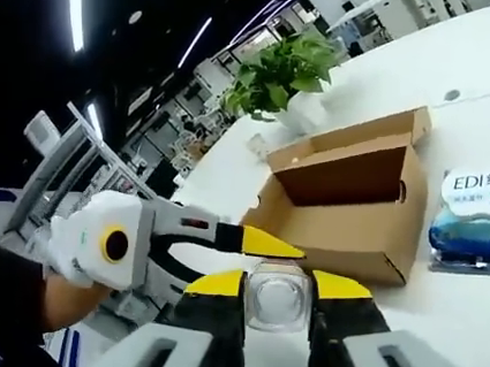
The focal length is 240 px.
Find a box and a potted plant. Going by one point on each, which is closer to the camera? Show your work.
Box: at (344, 195), depth ≈ 41.8 cm
Potted plant: at (293, 65), depth ≈ 66.6 cm
Depths: 41.8 < 66.6
Answer: box
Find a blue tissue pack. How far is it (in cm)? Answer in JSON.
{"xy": [467, 234], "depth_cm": 18.3}
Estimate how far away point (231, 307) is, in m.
0.070
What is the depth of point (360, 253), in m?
0.223
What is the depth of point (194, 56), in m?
5.754
